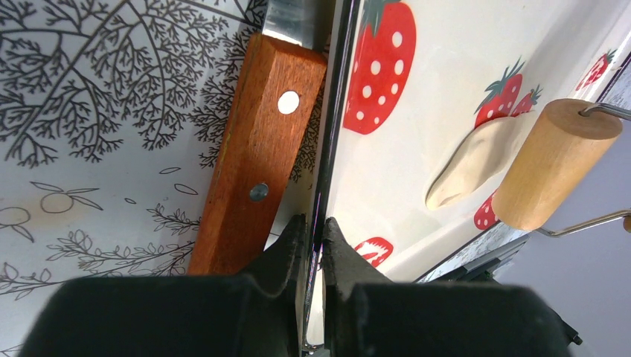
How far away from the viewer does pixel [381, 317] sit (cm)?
The camera is 3 centimeters from pixel [381, 317].
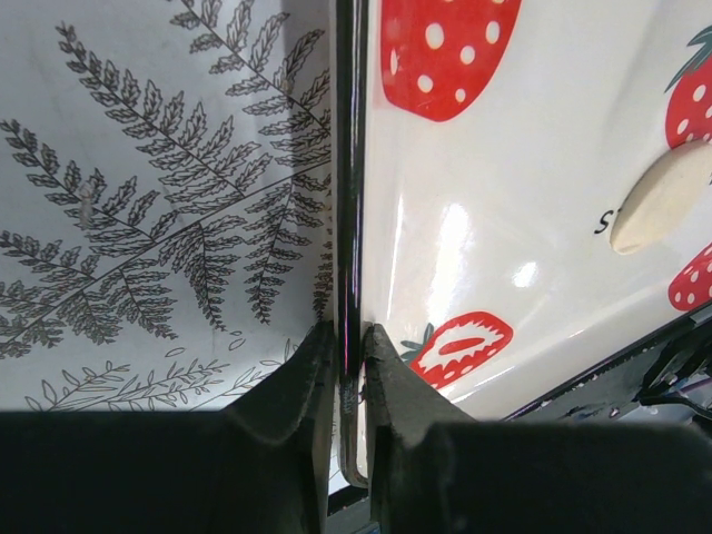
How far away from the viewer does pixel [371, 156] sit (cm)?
The camera is 11 centimeters from pixel [371, 156].
